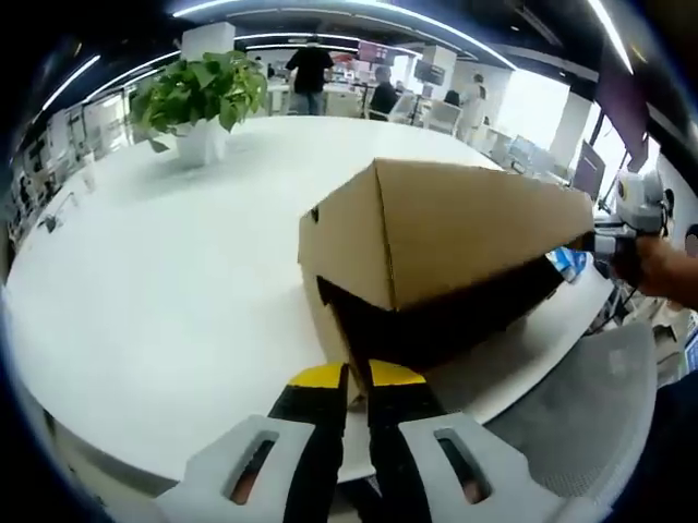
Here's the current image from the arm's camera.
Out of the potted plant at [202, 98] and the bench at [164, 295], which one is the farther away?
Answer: the potted plant
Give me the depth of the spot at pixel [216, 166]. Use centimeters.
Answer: 45.6 centimeters
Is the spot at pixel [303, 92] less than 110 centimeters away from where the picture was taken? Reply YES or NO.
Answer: NO
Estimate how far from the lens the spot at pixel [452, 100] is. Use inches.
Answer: 101.4 inches
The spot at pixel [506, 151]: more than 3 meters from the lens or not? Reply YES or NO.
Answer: YES
